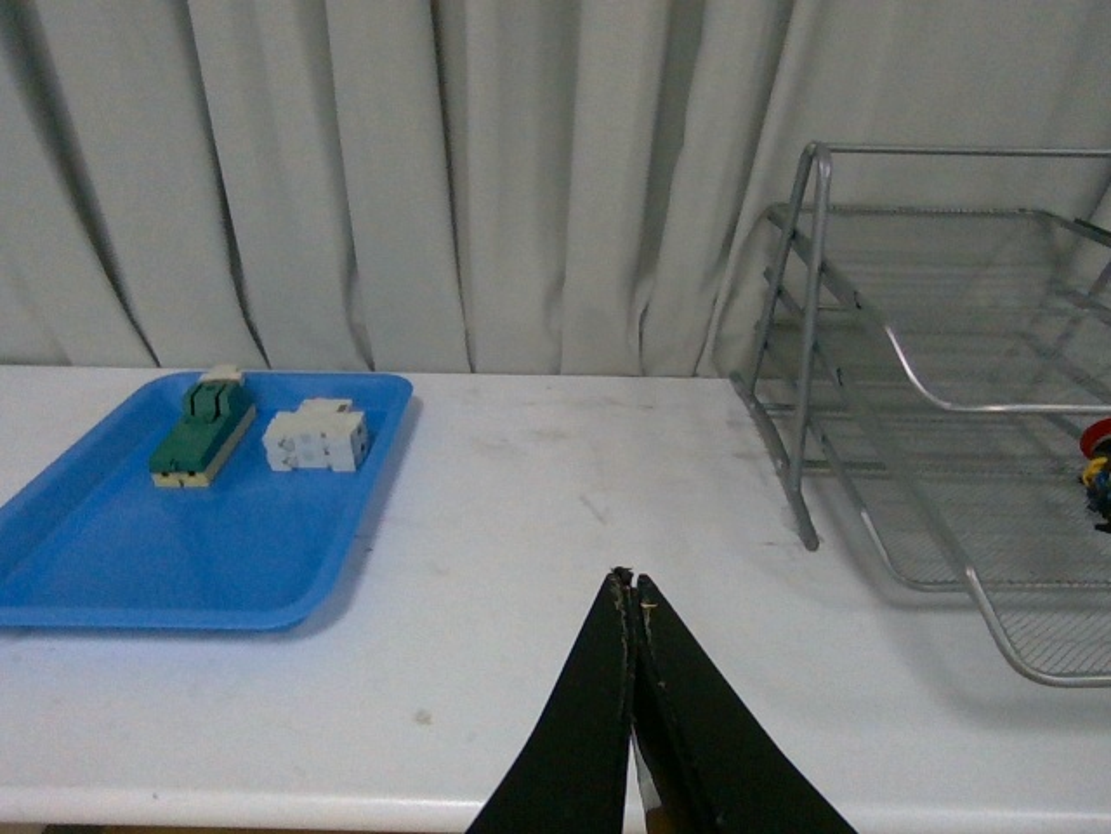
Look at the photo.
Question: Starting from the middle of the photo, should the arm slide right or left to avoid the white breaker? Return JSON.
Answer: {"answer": "right"}

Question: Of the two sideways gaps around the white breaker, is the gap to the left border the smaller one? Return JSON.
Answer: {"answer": "yes"}

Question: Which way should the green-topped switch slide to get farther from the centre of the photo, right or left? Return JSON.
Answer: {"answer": "left"}

